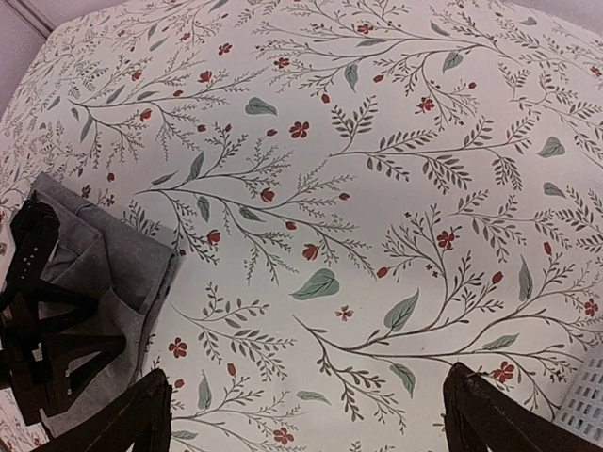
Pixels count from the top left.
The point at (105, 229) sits 24.6 centimeters from the camera.
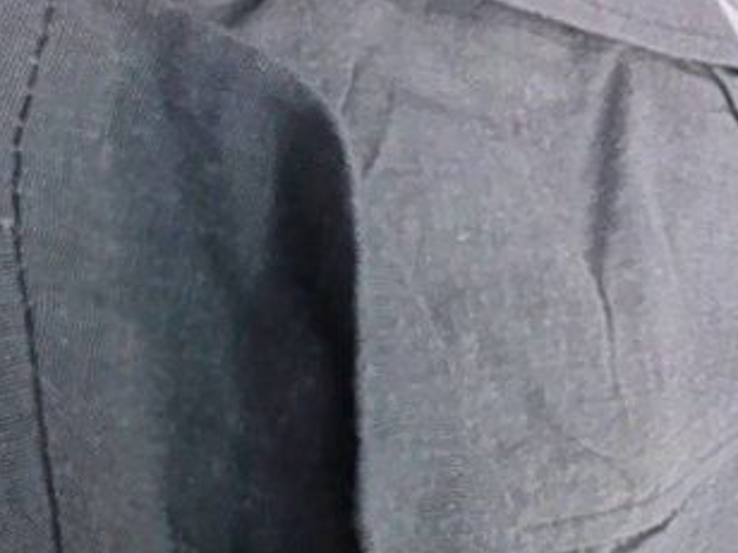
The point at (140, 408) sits 8.5 centimeters from the camera.
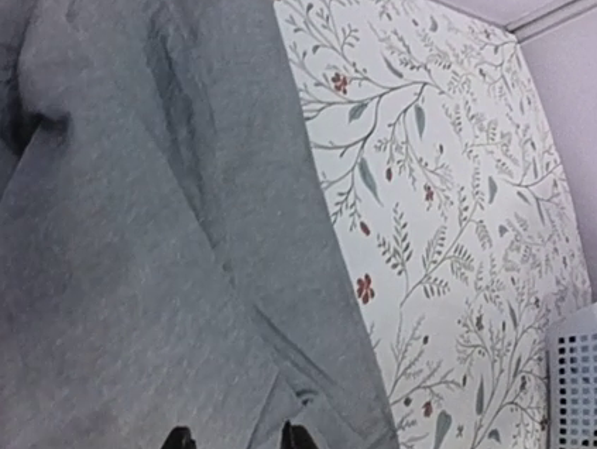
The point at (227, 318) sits 19.1 centimeters from the camera.
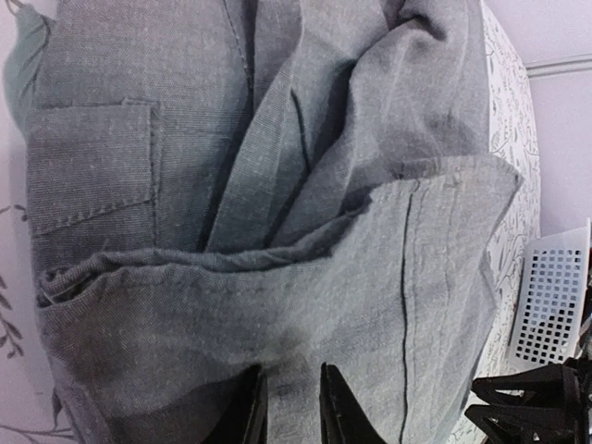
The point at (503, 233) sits 29.4 centimeters from the camera.
